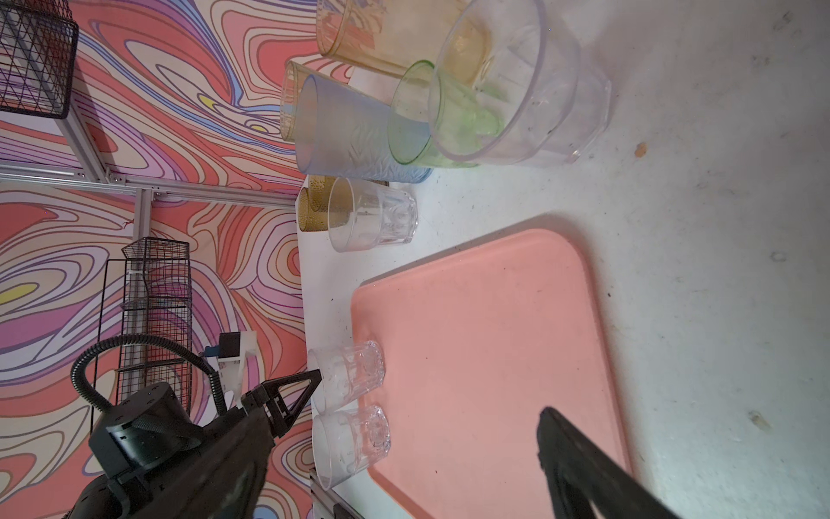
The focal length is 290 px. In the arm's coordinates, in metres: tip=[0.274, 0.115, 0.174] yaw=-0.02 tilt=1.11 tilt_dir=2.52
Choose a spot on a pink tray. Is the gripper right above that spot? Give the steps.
Pink tray: at (482, 323)
Spot straight below the gripper: (616, 355)
Offset right in the image ≈ -0.105 m
Offset up in the image ≈ 0.007 m
Image right, in the arm's axes = (cos(yaw), sin(yaw)) = (cos(-0.02), sin(-0.02)) = (1.000, -0.020)
Image up, in the arm's axes = (-sin(yaw), cos(yaw)) = (0.020, 1.000)
Move = offset right · image right + offset up · image up = -0.105 · (1.000, -0.020) + 0.007 · (0.020, 1.000) = (-0.105, 0.009) m
New position = tip + move = (0.274, 0.115) + (-0.105, 0.009) = (0.169, 0.124) m
Length of the move = √((-0.105)² + 0.009²) = 0.105 m
Lined up (within 0.02 m)? 0.105 ≥ 0.02, so no
